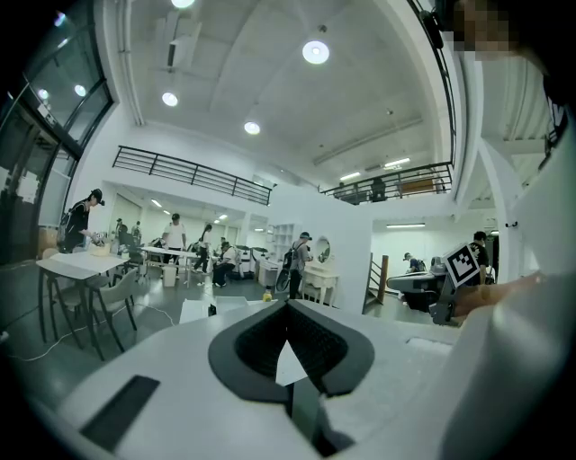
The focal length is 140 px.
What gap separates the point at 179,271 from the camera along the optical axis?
353.0 centimetres

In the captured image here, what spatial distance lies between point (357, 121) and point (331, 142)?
5.054 ft

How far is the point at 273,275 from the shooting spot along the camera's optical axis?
3.92m

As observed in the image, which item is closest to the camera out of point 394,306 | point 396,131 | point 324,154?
point 394,306

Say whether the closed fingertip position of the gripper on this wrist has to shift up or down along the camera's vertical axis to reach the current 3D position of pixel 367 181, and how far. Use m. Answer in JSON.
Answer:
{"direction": "up", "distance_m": 1.744}

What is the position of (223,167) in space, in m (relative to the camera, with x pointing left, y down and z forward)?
(2.517, -2.521, 4.815)

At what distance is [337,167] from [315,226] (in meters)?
5.57

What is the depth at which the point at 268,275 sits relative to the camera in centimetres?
385.2

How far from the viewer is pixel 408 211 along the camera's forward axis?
296.7 centimetres

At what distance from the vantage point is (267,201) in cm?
565.3

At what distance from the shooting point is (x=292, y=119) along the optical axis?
15.041 feet

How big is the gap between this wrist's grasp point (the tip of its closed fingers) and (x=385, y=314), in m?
3.72

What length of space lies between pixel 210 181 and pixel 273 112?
11.968ft

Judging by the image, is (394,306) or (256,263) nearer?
(394,306)

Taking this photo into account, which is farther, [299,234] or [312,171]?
[312,171]

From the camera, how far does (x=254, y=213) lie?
527.3 cm

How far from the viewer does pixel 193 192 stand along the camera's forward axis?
4.04 m

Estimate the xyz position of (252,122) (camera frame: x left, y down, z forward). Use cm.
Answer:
(119.8, -373.6, 387.2)

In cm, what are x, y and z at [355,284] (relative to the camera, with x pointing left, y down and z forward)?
(-130.6, 103.4, 238.0)

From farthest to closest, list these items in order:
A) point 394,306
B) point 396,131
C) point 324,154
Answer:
point 324,154 > point 396,131 > point 394,306

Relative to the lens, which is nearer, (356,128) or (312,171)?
(356,128)

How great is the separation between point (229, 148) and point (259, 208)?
2914 millimetres

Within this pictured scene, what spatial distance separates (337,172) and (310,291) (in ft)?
23.80

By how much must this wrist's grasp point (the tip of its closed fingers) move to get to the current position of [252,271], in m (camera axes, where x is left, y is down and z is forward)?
(1.192, 1.330, 4.326)

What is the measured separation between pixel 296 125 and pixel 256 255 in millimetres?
5500

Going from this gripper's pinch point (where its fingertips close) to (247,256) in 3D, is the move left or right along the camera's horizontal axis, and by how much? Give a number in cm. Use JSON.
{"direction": "left", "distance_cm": 132.7}

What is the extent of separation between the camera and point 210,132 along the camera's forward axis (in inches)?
170.91
